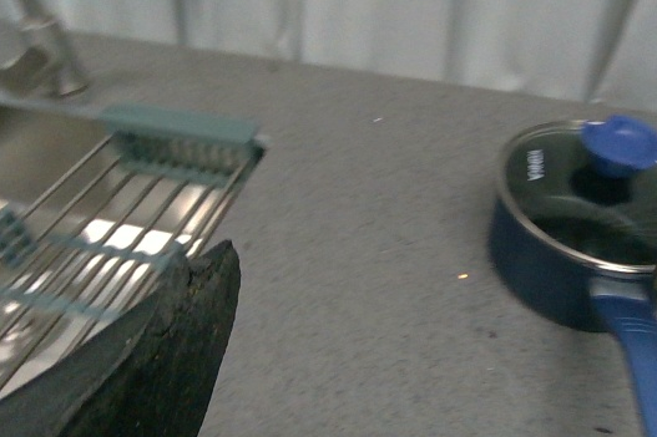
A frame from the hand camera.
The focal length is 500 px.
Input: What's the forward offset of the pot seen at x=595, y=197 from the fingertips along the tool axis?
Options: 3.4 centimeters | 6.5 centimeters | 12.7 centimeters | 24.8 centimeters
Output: 24.8 centimeters
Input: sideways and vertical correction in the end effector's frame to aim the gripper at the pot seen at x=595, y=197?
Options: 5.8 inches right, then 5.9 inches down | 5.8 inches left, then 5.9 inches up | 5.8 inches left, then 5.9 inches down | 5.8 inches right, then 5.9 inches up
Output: 5.8 inches right, then 5.9 inches down
